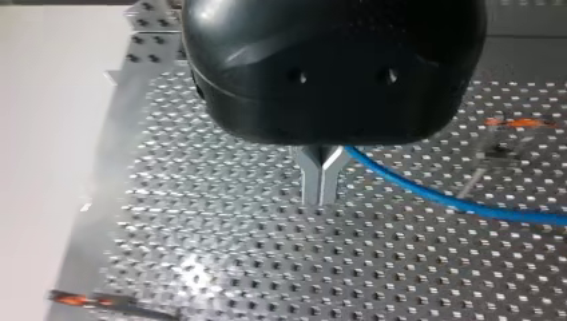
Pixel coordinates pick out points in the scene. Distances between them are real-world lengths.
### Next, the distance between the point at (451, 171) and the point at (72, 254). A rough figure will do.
16 inches

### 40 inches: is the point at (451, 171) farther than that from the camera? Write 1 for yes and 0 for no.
0

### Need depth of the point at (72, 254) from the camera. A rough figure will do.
17 inches

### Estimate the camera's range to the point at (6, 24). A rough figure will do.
25 inches

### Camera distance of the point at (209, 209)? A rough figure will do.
18 inches

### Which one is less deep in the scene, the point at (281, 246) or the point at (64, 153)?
The point at (281, 246)

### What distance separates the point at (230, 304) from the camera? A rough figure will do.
16 inches

